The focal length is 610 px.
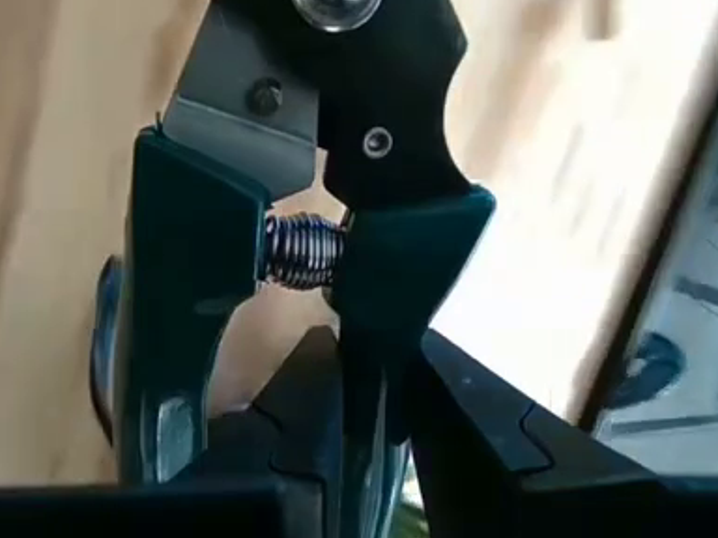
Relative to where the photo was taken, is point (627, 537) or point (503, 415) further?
point (503, 415)

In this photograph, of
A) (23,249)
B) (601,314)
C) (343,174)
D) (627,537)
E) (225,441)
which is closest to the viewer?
(627,537)

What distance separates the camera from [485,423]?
0.07 metres

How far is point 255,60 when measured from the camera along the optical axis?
0.08m

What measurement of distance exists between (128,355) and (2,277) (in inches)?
5.50

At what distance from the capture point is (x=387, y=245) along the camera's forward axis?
9.1cm

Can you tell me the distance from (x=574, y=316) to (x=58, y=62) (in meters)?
0.44

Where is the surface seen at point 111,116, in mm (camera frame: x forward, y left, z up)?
(209, 89, 54)

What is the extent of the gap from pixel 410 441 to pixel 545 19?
1.075 ft

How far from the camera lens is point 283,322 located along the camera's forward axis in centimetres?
29.8

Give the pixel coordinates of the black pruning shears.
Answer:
(322, 191)

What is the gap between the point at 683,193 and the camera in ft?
1.78

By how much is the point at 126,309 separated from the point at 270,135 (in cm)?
3.5

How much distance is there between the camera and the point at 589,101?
1.375 feet

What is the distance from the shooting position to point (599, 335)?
0.56 metres

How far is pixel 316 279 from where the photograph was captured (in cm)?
9.2

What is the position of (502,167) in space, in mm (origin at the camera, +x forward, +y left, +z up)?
(376, -87, 63)

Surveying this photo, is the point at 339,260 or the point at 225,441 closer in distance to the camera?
the point at 225,441
